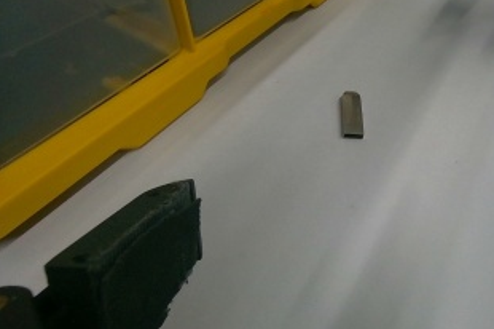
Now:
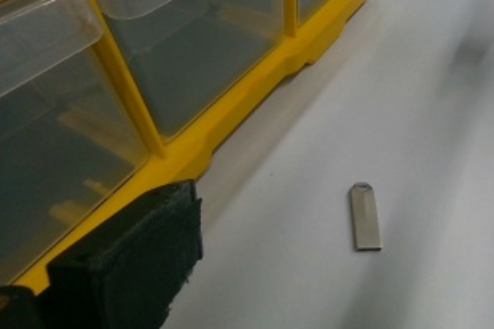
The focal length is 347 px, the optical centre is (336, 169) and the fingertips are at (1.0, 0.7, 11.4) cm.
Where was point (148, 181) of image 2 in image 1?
[178, 67]
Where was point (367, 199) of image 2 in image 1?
[354, 103]
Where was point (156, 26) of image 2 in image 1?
out of view
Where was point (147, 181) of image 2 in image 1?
[177, 67]
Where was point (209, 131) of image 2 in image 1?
[230, 37]
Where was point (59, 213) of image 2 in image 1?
[108, 82]
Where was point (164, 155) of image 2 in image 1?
[193, 50]
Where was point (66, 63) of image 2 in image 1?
out of view
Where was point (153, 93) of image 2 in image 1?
out of view
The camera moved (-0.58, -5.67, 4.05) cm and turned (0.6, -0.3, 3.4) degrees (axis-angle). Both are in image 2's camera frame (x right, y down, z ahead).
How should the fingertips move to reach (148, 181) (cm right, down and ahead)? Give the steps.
In image 1: (178, 67)
Lens distortion: small
Corrected for the turn = (178, 67) rotated by (-0.6, 0.3, -3.4) degrees = (175, 81)
Parallax in y = 81 − 181 = -100 px
Pixels from centre = 81 − 169 = -88 px
Depth = (focal length × move down − pixels from centre × move ahead) / parallax = (347 × (-5.67) − (-88) × 4.05) / (-100) = (-1967.49 − (-356.4)) / (-100) = -1611.09 / (-100) = 16.1 cm
Right of the camera = (x − centre x) × depth / focal length = (148 − 336) × 16.1 / 347 = -8.7 cm
Down from the camera = (y − centre y) × depth / focal length = (181 − 169) × 16.1 / 347 = 0.6 cm
Offset = (right, down, depth) − fingertips = (-8.7, 0.6, 16.1) − (1.0, 0.7, 11.4) = (-9.7, -0.1, 4.7) cm
Between the fingers? no
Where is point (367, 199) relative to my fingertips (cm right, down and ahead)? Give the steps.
In image 1: (354, 103)
Lens distortion: small
Corrected for the turn = (354, 103) rotated by (-0.6, 0.3, -3.4) degrees = (352, 106)
Parallax in y = 106 − 199 = -93 px
Pixels from centre = 106 − 169 = -63 px
Depth = (focal length × move down − pixels from centre × move ahead) / parallax = (347 × (-5.67) − (-63) × 4.05) / (-93) = (-1967.49 − (-255.15)) / (-93) = -1712.34 / (-93) = 18.4 cm
Right of the camera = (x − centre x) × depth / focal length = (367 − 336) × 18.4 / 347 = 1.6 cm
Down from the camera = (y − centre y) × depth / focal length = (199 − 169) × 18.4 / 347 = 1.6 cm
Offset = (right, down, depth) − fingertips = (1.6, 1.6, 18.4) − (1.0, 0.7, 11.4) = (0.6, 0.9, 7.0) cm
Between the fingers? no
